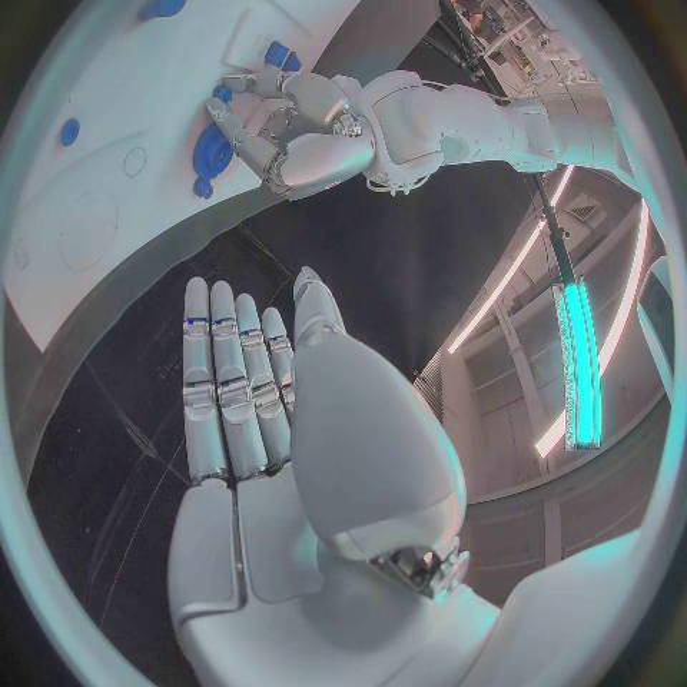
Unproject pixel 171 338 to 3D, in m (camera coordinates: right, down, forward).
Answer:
(-0.634, -0.014, 0.587)

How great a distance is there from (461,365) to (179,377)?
2926mm

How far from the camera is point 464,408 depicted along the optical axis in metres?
1.930

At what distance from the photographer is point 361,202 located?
77.0 cm

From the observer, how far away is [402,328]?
1074 millimetres

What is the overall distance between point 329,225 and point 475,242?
78.8 centimetres

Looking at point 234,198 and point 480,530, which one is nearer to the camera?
point 234,198

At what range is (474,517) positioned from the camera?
4.205 feet

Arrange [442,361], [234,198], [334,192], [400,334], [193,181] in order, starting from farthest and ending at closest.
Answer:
1. [442,361]
2. [400,334]
3. [334,192]
4. [234,198]
5. [193,181]

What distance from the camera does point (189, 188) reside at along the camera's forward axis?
17.0cm

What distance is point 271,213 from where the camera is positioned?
0.789m

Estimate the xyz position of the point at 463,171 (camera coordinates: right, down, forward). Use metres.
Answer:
(0.609, -0.664, 0.677)

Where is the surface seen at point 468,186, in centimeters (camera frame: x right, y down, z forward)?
(65.3, -61.9, 71.0)

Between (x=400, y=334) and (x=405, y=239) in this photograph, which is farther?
(x=400, y=334)

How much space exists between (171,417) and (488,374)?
10.636 ft

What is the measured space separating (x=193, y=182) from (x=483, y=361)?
3.301 m

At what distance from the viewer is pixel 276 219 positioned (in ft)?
2.633

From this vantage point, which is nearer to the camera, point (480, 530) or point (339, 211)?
point (339, 211)

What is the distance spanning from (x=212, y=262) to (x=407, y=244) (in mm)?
922

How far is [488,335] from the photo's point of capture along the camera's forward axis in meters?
2.425

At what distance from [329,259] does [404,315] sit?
1.555 ft

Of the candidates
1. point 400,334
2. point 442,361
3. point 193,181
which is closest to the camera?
point 193,181

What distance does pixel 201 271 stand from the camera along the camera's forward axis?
71.8cm
